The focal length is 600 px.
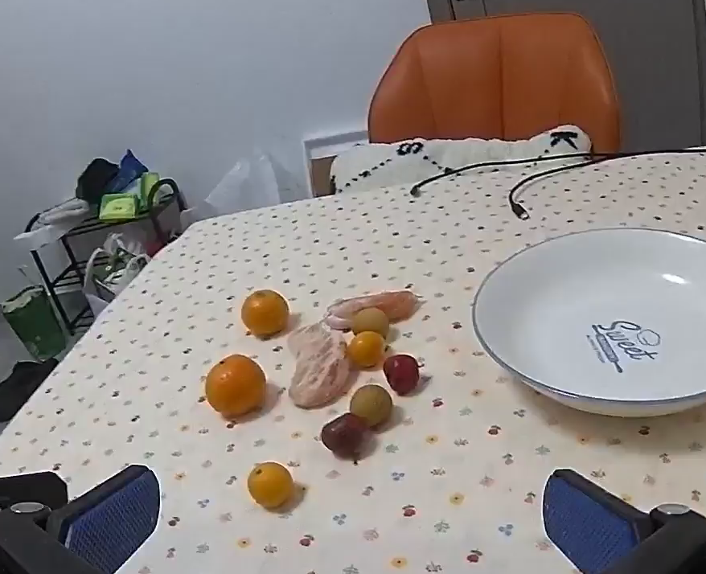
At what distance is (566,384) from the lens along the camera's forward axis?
34.8 centimetres

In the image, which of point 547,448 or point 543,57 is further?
point 543,57

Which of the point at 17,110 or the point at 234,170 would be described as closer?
the point at 234,170

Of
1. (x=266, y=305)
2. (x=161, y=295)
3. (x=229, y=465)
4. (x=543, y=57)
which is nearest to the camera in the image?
(x=229, y=465)

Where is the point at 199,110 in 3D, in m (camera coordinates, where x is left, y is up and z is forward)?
(0.532, 0.619, 1.981)

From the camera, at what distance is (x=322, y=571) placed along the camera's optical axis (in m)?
0.275

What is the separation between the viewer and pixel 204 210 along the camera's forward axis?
187.4 cm

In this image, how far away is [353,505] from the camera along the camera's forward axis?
12.23 inches

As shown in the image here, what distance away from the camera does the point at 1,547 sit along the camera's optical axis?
0.069 m

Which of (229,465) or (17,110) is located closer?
(229,465)

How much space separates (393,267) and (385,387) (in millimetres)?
173

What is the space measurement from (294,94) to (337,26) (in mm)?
270

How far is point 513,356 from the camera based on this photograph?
1.198 feet

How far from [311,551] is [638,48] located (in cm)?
186.0

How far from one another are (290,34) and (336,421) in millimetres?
1731

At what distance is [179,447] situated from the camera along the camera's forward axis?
388 millimetres

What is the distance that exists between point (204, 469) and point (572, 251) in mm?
307

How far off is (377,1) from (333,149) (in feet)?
1.683

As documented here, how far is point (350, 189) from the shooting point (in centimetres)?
105.6

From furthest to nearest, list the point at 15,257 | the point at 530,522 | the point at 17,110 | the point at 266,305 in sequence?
the point at 15,257
the point at 17,110
the point at 266,305
the point at 530,522

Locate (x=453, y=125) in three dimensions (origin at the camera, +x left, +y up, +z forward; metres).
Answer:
(-0.188, 0.303, 1.086)

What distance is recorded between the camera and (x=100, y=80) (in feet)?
6.461

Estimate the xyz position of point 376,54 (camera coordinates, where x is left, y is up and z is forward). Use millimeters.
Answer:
(-75, 741, 1808)
